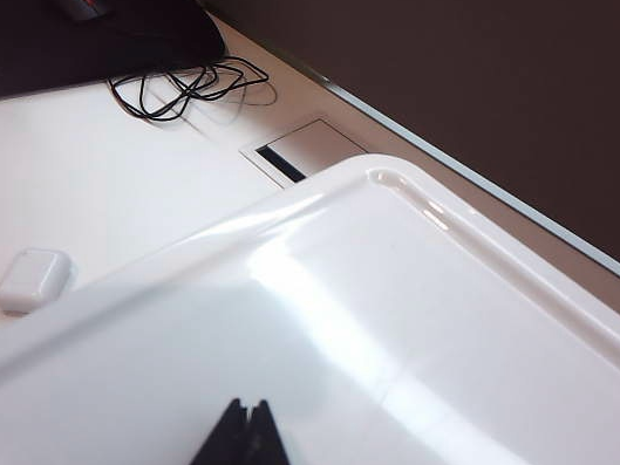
<question>Please tell me the depth of point (192,179) as seen from the camera. Give it in centimeters. Tell me briefly.</question>
<answer>52.0cm or so.</answer>
<question>Which one's nearer, point (595,212) or point (328,109)? Tell me briefly.</question>
<answer>Closer: point (595,212)</answer>
<question>Check whether the distance from the camera to point (510,191) is below 90cm.</question>
<answer>Yep.</answer>
<question>Please verify whether the lens is less than 70cm from point (410,49).</question>
<answer>Yep.</answer>
<question>Which would the camera see as farther away: point (348,146) or point (492,52)? Tell me briefly.</question>
<answer>It would be point (348,146).</answer>
<question>How far do you reckon point (348,146) is from point (410,49)? Give it in centimeters. Tell me briefly.</question>
<answer>Straight line: 11.9cm.</answer>
